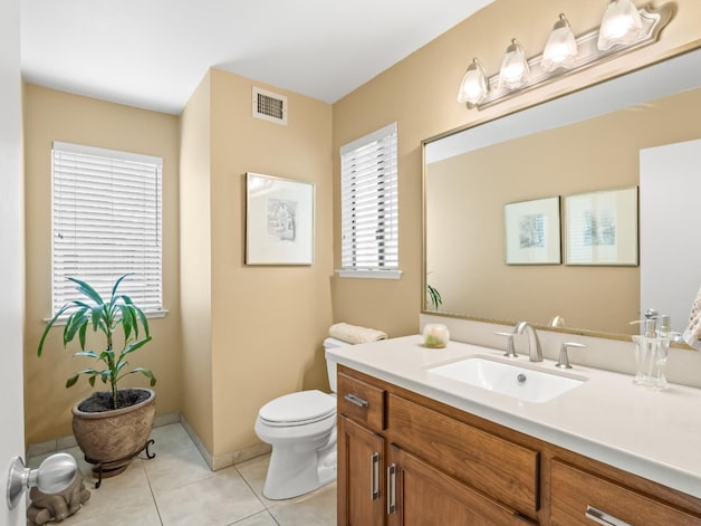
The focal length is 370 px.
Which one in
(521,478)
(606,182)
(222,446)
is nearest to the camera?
(521,478)

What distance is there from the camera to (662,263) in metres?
1.25

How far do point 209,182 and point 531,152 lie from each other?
1828mm

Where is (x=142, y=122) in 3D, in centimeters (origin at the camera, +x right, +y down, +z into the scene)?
(-161, -108, 287)

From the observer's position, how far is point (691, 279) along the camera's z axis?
3.92ft

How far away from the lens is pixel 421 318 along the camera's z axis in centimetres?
211

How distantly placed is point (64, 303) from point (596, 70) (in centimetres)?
332

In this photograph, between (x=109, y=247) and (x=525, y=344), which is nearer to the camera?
(x=525, y=344)

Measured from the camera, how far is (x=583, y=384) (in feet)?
3.98

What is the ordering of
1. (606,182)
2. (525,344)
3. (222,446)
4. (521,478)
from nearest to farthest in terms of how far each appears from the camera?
(521,478) < (606,182) < (525,344) < (222,446)

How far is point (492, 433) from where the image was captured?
104cm

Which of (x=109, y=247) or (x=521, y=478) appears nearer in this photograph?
(x=521, y=478)

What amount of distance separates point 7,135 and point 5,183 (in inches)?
3.2

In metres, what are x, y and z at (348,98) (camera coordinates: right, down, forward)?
(-0.01, -1.19, 2.70)

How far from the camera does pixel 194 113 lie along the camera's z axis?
8.62ft

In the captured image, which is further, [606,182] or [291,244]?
[291,244]

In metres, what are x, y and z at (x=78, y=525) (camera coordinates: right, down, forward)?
(-1.35, 1.31, 1.85)

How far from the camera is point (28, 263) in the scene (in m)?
2.46

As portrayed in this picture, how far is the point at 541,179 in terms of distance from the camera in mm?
1574

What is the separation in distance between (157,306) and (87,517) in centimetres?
142

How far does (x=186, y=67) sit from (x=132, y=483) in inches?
99.9

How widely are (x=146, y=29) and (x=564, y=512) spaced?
8.63ft

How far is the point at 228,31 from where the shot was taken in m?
1.98
